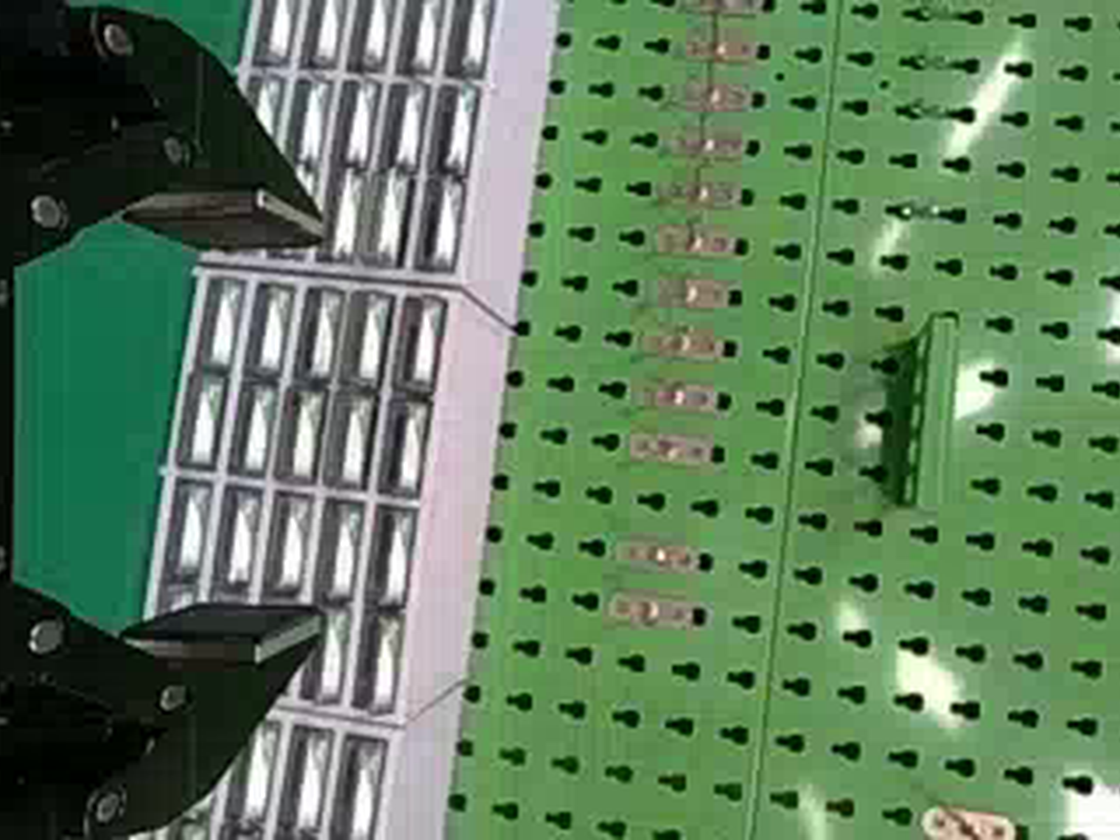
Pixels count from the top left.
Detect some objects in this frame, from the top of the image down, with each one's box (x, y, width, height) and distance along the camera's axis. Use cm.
- clear glass block: [434, 84, 46, 94]; 59.2 cm
- clear glass block: [360, 172, 53, 98]; 58.0 cm
- clear glass block: [416, 178, 50, 95]; 58.3 cm
- clear glass block: [200, 276, 45, 92]; 59.2 cm
- clear glass block: [245, 287, 49, 91]; 58.7 cm
- clear glass block: [298, 290, 45, 92]; 58.2 cm
- clear glass block: [343, 294, 53, 94]; 57.4 cm
- clear glass block: [396, 298, 52, 94]; 57.4 cm
- clear glass block: [178, 374, 50, 95]; 58.3 cm
- clear glass block: [231, 382, 49, 94]; 58.0 cm
- clear glass block: [382, 399, 48, 98]; 56.7 cm
- clear glass block: [168, 483, 46, 98]; 58.0 cm
- clear glass block: [266, 494, 49, 104]; 57.3 cm
- clear glass block: [322, 500, 42, 106]; 56.9 cm
- clear glass block: [368, 508, 48, 104]; 56.6 cm
- clear glass block: [354, 612, 48, 102]; 55.8 cm
- clear glass block: [280, 728, 52, 108]; 55.1 cm
- clear glass block: [332, 735, 56, 105]; 54.6 cm

